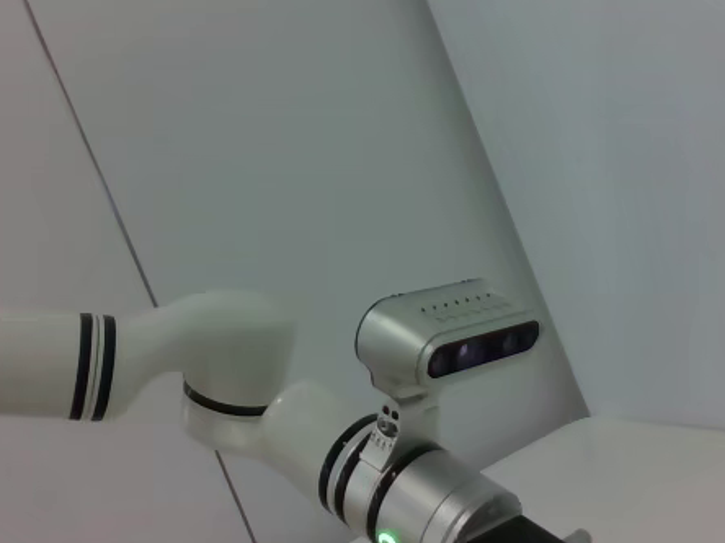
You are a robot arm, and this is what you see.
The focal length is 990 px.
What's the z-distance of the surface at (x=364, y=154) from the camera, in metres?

0.989 metres.

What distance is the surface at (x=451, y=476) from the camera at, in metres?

0.527 metres.

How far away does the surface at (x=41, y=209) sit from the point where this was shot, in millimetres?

880 millimetres.

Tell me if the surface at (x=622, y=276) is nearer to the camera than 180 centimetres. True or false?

True.

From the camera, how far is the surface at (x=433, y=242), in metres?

1.008 metres.

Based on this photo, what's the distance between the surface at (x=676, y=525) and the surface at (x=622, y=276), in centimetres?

26.1 centimetres.

